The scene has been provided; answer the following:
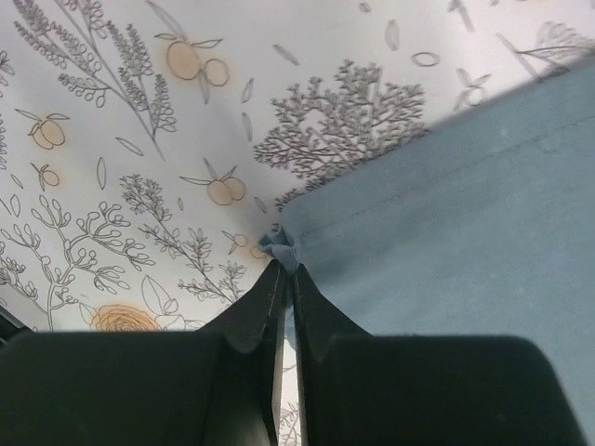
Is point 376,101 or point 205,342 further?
point 376,101

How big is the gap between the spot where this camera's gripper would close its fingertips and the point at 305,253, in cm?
1.0

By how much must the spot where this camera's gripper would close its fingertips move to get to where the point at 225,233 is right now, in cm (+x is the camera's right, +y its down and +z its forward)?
(-2.5, -1.5, 0.2)

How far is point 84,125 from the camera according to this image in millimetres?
132

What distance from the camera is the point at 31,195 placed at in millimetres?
152

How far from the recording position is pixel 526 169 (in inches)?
4.85

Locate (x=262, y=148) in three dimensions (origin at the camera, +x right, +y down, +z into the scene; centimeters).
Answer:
(-1.0, -2.8, 12.9)

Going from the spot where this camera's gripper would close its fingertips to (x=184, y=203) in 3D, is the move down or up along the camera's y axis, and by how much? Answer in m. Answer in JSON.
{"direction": "up", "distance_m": 0.027}

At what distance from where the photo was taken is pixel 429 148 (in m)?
0.123

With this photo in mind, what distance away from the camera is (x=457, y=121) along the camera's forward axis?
11.7 centimetres

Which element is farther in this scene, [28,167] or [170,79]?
[28,167]

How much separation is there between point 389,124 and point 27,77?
12.5 centimetres

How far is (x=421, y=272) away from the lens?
15.0cm

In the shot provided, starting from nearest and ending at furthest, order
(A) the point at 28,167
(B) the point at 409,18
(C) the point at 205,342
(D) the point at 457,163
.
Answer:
1. (C) the point at 205,342
2. (B) the point at 409,18
3. (D) the point at 457,163
4. (A) the point at 28,167

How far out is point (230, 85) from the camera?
11.9cm

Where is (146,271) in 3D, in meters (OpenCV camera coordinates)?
(-0.066, 0.021, 0.168)

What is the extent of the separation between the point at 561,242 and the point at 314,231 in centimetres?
9.4

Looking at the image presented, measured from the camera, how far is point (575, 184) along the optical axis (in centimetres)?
12.4

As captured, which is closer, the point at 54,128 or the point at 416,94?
the point at 416,94

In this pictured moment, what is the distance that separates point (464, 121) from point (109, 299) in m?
0.175

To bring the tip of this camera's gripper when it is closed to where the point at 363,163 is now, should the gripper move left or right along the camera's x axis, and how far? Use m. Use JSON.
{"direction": "right", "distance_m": 0.027}

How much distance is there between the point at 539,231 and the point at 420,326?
0.206 feet

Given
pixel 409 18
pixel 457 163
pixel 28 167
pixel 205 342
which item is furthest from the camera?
pixel 28 167

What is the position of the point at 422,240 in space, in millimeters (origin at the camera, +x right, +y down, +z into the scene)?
(52, 5, 142)

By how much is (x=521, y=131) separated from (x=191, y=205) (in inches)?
4.72

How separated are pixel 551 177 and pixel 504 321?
69mm

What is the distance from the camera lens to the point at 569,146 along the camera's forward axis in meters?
0.118
